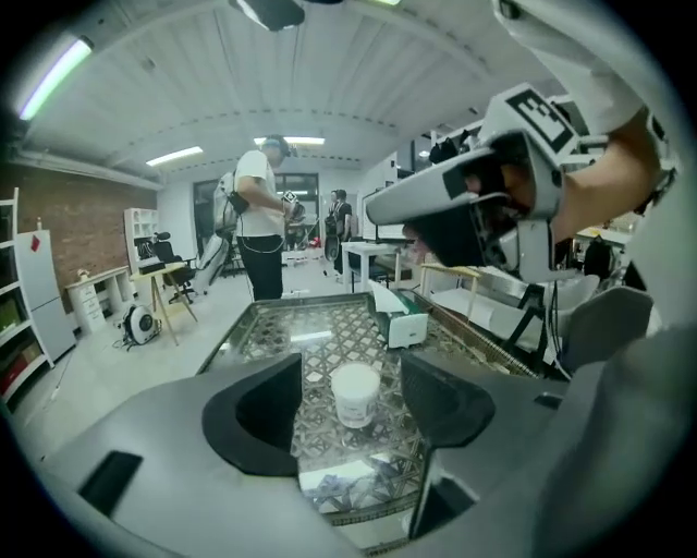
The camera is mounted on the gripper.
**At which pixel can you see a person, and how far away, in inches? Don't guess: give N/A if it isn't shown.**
(263, 219), 36.2 in

